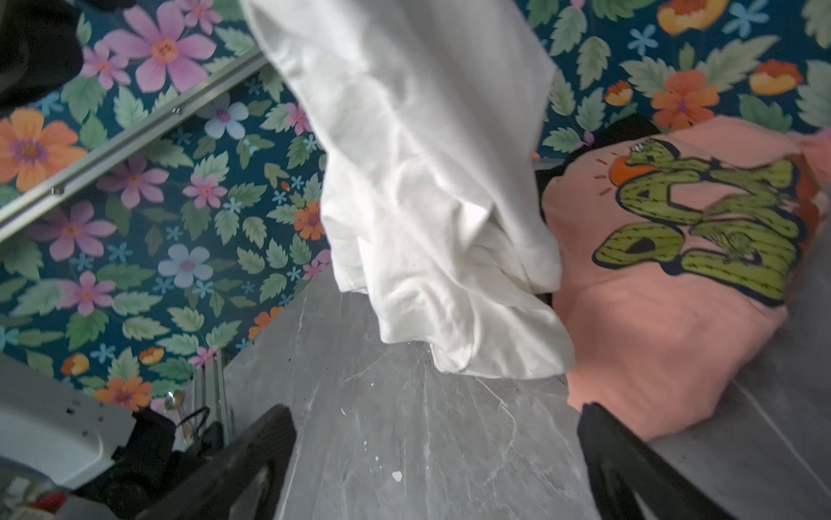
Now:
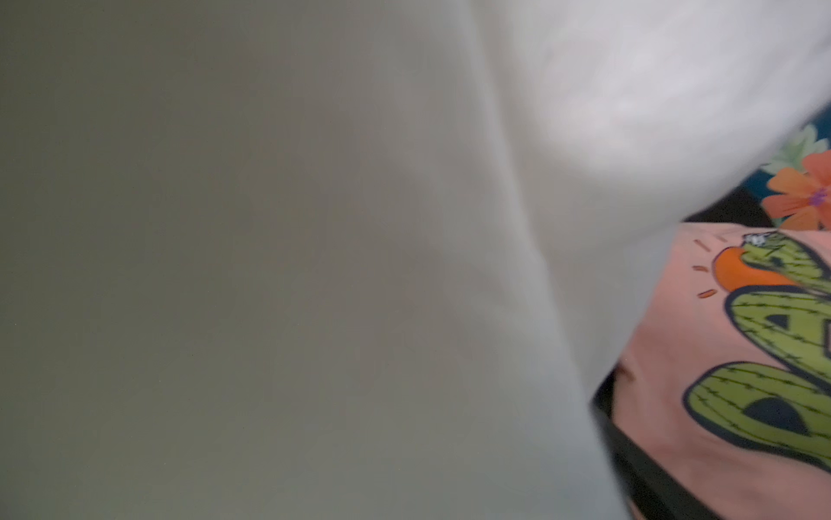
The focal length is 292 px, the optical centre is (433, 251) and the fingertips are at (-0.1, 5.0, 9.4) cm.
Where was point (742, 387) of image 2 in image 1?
[626, 239]
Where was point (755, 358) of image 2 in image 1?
[632, 220]
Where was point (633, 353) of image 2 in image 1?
[563, 241]
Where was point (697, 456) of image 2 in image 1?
[598, 282]
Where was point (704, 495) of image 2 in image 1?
[598, 296]
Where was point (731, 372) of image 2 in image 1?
[620, 233]
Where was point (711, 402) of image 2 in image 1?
[608, 253]
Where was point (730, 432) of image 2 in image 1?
[617, 264]
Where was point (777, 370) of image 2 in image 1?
[644, 223]
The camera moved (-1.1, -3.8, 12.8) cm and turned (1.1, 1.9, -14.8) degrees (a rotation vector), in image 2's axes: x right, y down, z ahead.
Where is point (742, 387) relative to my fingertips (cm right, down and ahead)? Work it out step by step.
Same point in image 1: (626, 239)
Lens distortion: small
With the camera's turn undone = (626, 239) rotated by (-1.1, -1.9, 14.8) degrees = (609, 292)
Parallax in x = 609 - 742 = -133 px
Pixels from centre = 609 - 433 = 176 px
Depth = (focal length * move right - pixels from centre * move ahead) / parallax = (292 * (-1.1) - 176 * 12.8) / (-133) = (-321.2 - 2252.8) / (-133) = -2574 / (-133) = 19.4 cm
Right of the camera: about 20.6 cm
Down from the camera: about 8.6 cm
From the fingertips = (right, down, depth) - fingertips = (20.6, 8.6, 19.4) - (-0.1, 5.0, 9.4) = (20.7, 3.6, 10.0) cm
Between the fingers? no
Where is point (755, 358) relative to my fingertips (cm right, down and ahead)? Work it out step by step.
Same point in image 1: (632, 220)
Lens distortion: small
With the camera's turn undone = (632, 220) rotated by (-1.1, -1.9, 14.8) degrees = (619, 276)
Parallax in x = 619 - 755 = -136 px
Pixels from centre = 619 - 433 = 186 px
Depth = (focal length * move right - pixels from centre * move ahead) / parallax = (292 * (-1.1) - 186 * 12.8) / (-136) = (-321.2 - 2380.8) / (-136) = -2702 / (-136) = 19.9 cm
Right of the camera: about 22.1 cm
Down from the camera: about 6.9 cm
From the fingertips = (right, down, depth) - fingertips = (22.1, 6.9, 19.9) - (-0.1, 5.0, 9.4) = (22.2, 1.9, 10.5) cm
Between the fingers? no
